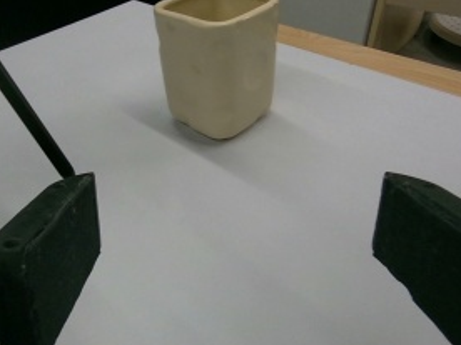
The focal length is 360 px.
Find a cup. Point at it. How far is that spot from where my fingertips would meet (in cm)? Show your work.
Where the fingertips would meet: at (233, 197), depth ≈ 11.2 cm
Cup: at (221, 87), depth ≈ 28.2 cm
Ahead = object depth - fingertip depth = 28.2 - 11.2 = 17.0 cm
Right of the fingertips ≈ 0.4 cm
Down from the fingertips ≈ -7.3 cm
Total distance = sqrt(ahead^2 + right^2 + down^2) = sqrt(17.0^2 + 0.4^2 + (-7.3)^2) = 18.5 cm
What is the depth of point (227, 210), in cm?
26.7
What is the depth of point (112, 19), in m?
0.574
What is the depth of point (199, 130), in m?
0.327
